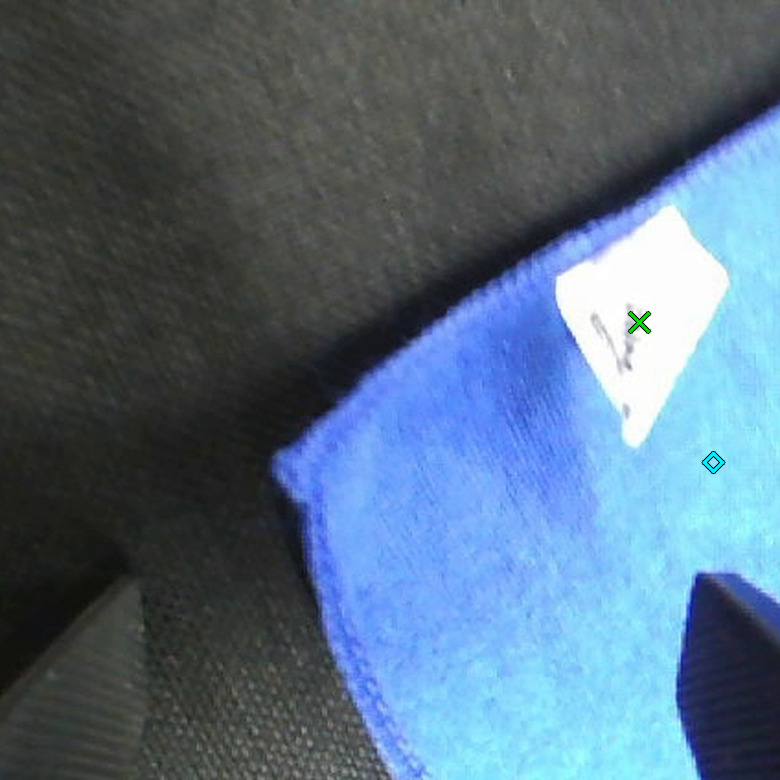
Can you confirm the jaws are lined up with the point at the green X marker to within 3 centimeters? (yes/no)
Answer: no
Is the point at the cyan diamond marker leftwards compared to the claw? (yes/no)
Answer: no
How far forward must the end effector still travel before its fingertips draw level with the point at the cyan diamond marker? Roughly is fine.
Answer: The point at the cyan diamond marker is 4 centimeters ahead.
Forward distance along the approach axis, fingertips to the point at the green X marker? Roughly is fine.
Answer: I'd say 4 centimeters.
